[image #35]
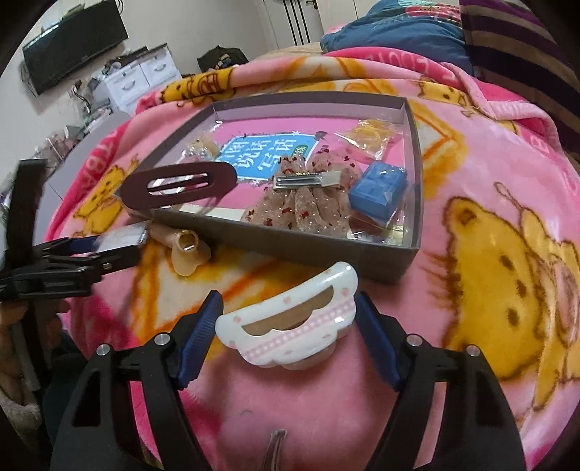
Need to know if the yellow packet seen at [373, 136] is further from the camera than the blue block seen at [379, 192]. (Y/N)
Y.

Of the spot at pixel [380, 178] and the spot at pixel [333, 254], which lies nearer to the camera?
The spot at pixel [333, 254].

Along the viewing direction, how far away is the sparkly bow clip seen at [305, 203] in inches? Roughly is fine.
About 5 in.

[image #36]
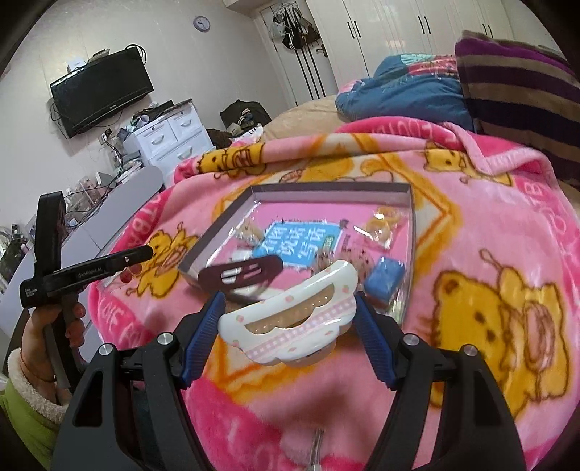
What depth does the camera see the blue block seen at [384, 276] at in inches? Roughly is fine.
About 8 in.

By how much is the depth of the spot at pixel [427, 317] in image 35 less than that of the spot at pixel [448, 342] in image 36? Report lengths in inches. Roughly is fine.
2 in.

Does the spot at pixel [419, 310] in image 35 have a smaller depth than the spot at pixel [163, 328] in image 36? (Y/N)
Y.

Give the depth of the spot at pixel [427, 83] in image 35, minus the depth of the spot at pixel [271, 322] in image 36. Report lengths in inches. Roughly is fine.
7 in.

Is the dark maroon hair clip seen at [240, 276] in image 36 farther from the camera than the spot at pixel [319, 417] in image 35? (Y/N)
Y.

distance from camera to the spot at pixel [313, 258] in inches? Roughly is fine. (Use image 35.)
About 5 in.

